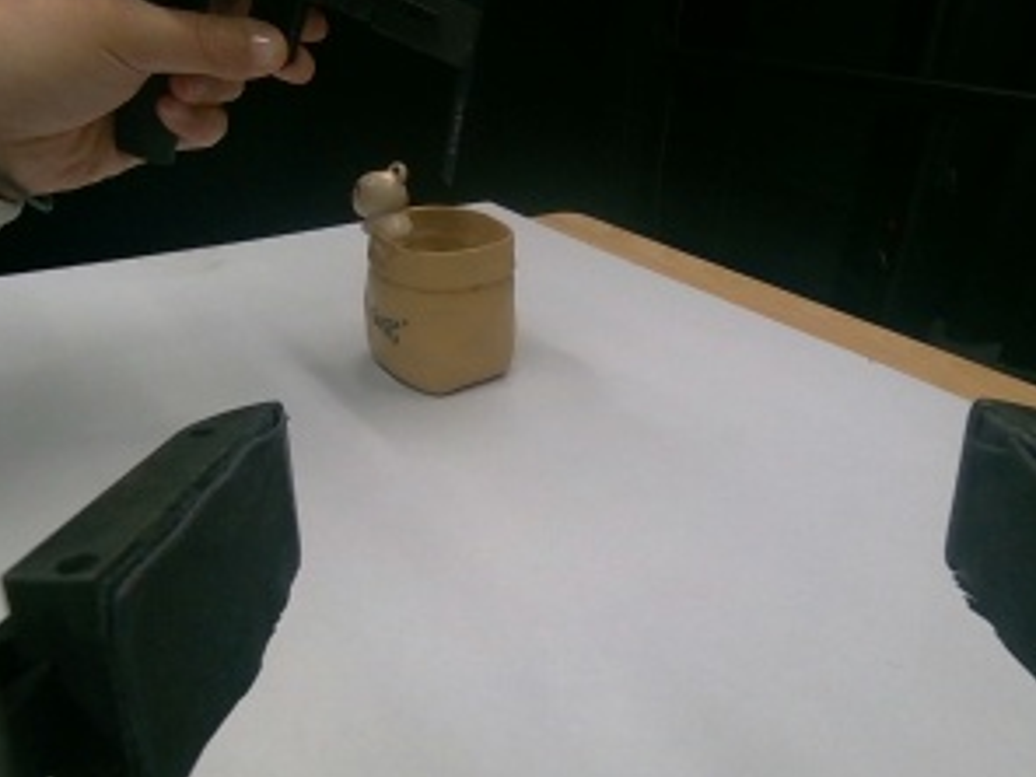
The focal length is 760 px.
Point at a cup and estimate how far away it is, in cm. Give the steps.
Position in the image: (442, 295)
Edges: (364, 284), (513, 268)
Span in the image = sqrt((513 - 364)**2 + (284 - 268)**2) = 150 px
Real span ~ 7.7 cm
Depth = focal length * real span / span in the image = 760 * 7.7 / 150 = 39.0 cm
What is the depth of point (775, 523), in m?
0.31
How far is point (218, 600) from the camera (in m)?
0.07
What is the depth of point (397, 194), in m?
0.38
